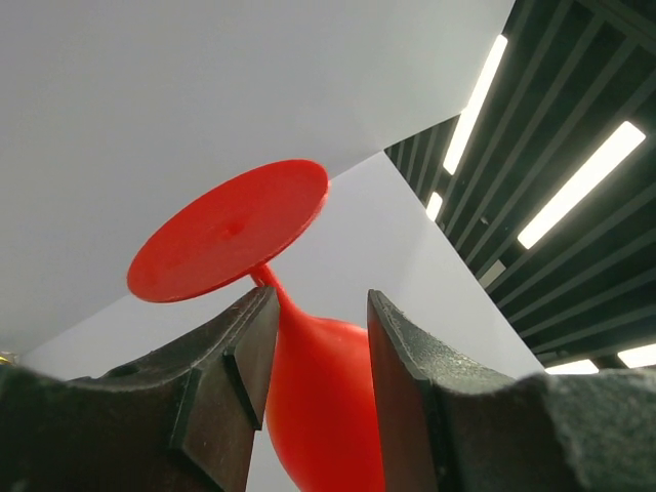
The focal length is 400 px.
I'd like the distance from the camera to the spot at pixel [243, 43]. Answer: 0.54 metres
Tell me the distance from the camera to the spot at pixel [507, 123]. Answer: 2.23 metres
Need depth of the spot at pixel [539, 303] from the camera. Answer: 2.91 metres
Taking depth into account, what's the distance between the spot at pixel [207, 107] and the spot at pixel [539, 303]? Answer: 2.94 metres
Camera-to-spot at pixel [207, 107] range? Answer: 0.60 metres
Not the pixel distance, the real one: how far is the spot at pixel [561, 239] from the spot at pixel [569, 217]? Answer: 0.24 metres
